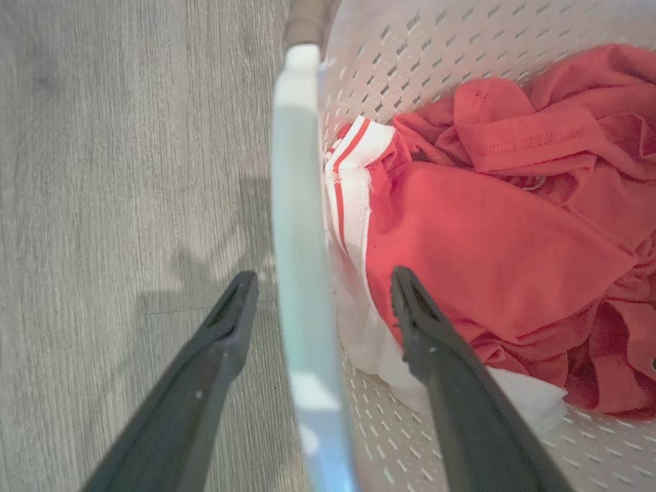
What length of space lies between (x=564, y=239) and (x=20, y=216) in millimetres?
333

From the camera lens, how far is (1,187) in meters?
0.221

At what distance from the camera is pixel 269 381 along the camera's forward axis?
0.233m

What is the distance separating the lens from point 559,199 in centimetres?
17.4

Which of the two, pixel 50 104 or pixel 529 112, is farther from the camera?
pixel 50 104

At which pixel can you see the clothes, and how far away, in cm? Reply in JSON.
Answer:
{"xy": [514, 239], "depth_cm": 17.1}

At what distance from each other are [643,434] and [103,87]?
38.9 cm

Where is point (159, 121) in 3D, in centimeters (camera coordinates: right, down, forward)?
(-11.8, -8.7, 23.3)

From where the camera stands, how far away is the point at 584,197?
0.577 feet

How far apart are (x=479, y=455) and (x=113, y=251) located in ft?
0.792

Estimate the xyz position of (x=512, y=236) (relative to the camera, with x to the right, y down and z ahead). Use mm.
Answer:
(95, -5, 171)

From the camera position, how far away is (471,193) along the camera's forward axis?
0.563ft

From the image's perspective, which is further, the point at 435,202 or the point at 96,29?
the point at 96,29

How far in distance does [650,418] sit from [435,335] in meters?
0.186

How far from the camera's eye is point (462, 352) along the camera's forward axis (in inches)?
2.83

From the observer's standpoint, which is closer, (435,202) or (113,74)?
(435,202)

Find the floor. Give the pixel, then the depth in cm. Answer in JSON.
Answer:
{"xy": [35, 206], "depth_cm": 22.2}

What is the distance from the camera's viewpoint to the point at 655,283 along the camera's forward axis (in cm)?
20.2

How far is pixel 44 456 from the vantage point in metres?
0.217
